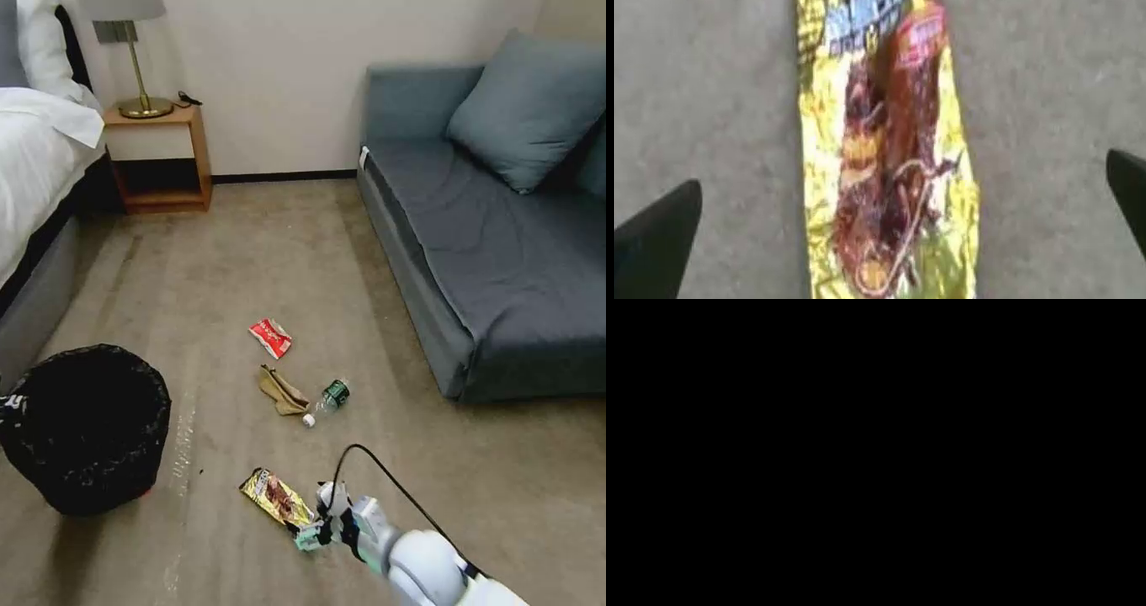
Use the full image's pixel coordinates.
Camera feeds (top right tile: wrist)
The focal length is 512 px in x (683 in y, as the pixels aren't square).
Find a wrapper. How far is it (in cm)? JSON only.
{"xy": [886, 96], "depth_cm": 22.2}
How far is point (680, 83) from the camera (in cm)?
24.7
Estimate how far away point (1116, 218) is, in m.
0.203
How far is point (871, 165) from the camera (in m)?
0.211
